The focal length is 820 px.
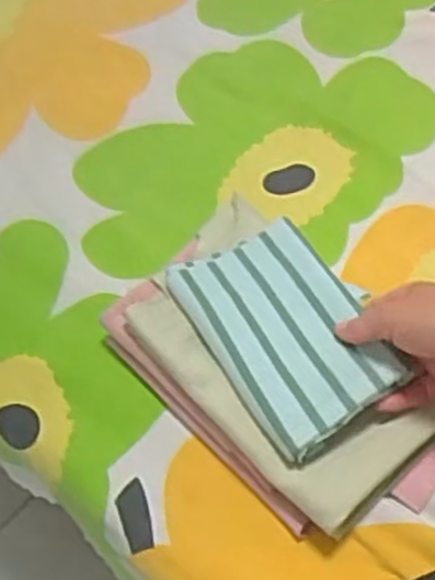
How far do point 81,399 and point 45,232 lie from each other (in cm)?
17.1

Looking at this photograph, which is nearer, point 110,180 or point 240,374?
point 240,374

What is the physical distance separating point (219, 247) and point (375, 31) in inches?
12.71

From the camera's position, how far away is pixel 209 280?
2.079 feet

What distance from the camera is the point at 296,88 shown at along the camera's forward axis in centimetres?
79.7

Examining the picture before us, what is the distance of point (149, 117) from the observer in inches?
31.22

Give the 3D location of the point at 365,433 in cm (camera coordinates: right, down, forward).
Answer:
(10.2, 9.9, 55.8)

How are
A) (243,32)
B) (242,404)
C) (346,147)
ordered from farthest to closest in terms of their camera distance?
(243,32) → (346,147) → (242,404)

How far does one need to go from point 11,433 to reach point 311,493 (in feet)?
0.845

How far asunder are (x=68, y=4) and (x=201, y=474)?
57.2 centimetres

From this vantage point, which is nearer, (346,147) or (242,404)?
(242,404)

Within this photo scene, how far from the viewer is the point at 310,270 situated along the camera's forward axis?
0.612m

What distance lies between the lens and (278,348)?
0.581 metres

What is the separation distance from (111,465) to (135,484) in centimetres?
2.6

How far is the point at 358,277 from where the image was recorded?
0.656 metres

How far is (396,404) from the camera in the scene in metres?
0.550

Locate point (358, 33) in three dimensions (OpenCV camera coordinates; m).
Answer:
(0.143, -0.257, 0.834)

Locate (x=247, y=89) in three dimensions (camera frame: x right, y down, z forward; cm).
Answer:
(3.0, -19.2, 80.6)

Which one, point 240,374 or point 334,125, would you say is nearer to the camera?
point 240,374

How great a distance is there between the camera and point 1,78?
0.914 m

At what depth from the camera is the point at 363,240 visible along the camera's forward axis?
0.676m

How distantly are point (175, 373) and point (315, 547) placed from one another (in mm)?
158

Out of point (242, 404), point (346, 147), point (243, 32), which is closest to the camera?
point (242, 404)
